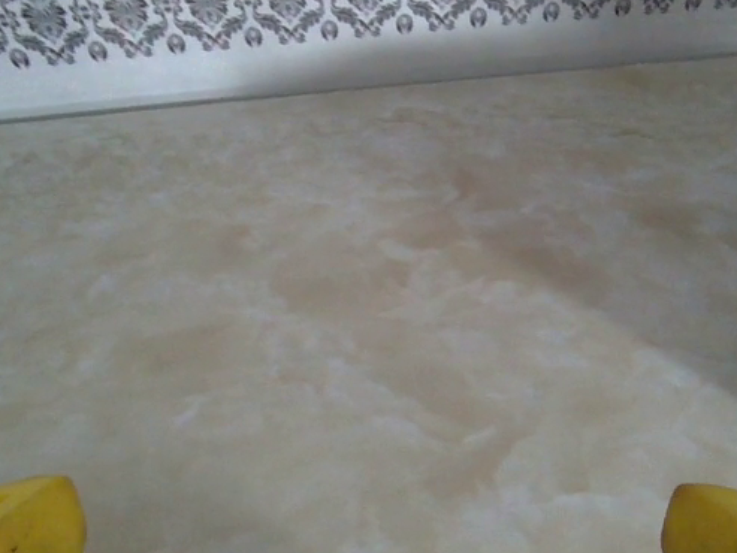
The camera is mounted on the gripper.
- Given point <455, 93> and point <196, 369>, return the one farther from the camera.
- Point <455, 93>
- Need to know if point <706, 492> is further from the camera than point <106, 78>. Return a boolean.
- False
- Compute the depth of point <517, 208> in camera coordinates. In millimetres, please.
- 342 mm
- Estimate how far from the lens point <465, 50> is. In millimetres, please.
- 490 mm
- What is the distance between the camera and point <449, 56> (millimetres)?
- 492 mm
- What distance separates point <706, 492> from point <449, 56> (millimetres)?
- 461 mm
